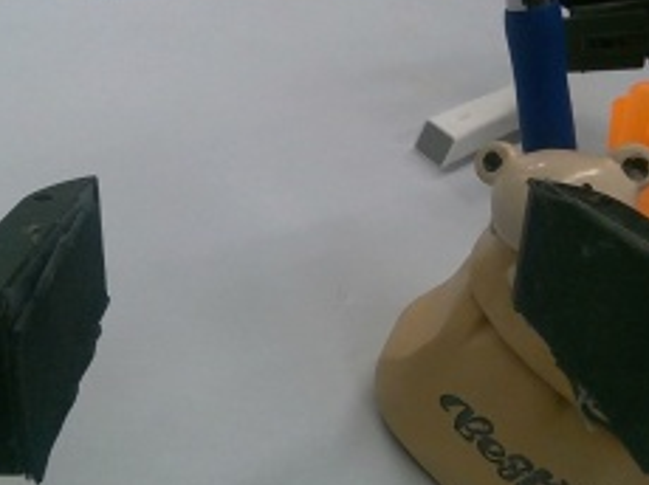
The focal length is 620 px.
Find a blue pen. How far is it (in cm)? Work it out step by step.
Pixel: (537, 46)
Opposite edges: (510, 42), (563, 35)
Size in pixels = sqrt((563 - 510)^2 + (42 - 35)^2) = 53 px
True size ≈ 1.1 cm
Depth = focal length * true size / size in pixels = 620 * 1.1 / 53 = 12.9 cm
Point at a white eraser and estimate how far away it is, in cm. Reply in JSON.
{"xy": [478, 122], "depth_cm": 30.4}
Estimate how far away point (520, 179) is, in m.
0.13
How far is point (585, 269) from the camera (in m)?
0.08
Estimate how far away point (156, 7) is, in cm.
36.8
